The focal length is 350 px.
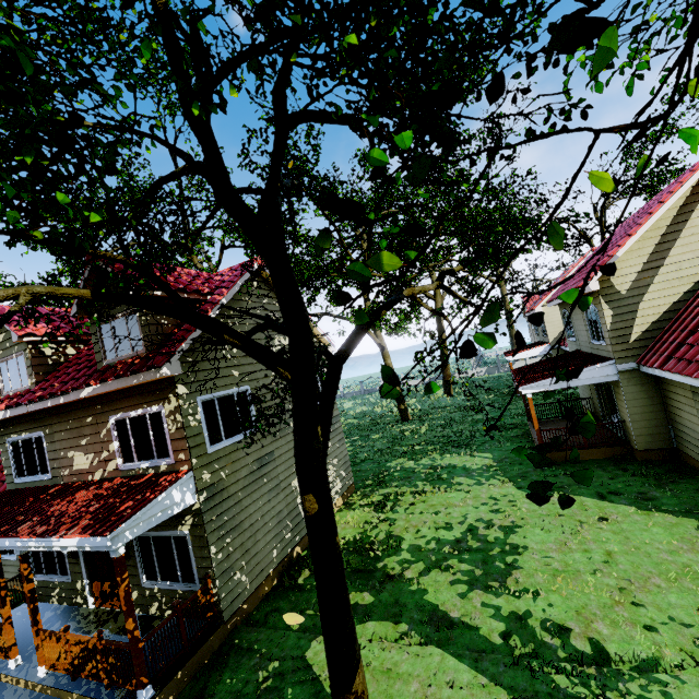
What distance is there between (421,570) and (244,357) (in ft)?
24.5

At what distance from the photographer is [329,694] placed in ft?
19.8

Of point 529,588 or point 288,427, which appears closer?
point 529,588

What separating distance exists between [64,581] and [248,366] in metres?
8.14

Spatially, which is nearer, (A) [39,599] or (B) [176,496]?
(B) [176,496]

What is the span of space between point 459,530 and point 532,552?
214 centimetres

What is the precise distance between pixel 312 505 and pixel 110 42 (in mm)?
8330

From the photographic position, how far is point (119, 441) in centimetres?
900

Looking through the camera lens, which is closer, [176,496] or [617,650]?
[617,650]

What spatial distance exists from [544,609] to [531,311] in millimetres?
25577

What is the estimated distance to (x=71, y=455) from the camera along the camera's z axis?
9.70 m

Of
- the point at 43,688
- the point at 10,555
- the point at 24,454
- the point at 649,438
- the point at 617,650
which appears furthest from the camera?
the point at 10,555

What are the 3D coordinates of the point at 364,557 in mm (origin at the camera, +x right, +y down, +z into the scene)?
(412, 5818, 9773)

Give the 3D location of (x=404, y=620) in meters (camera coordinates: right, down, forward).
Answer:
(1.15, 5.68, 7.31)

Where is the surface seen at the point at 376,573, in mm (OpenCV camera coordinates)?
(696, 5835, 9086)

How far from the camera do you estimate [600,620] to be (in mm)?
6277

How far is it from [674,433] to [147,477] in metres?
16.0

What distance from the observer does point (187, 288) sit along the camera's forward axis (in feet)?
31.1

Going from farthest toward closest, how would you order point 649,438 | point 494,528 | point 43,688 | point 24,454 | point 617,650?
point 649,438 > point 24,454 > point 494,528 > point 43,688 > point 617,650

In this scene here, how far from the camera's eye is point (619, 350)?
477 inches

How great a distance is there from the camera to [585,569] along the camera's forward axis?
762 centimetres

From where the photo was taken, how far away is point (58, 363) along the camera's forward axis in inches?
427

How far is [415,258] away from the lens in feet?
6.10
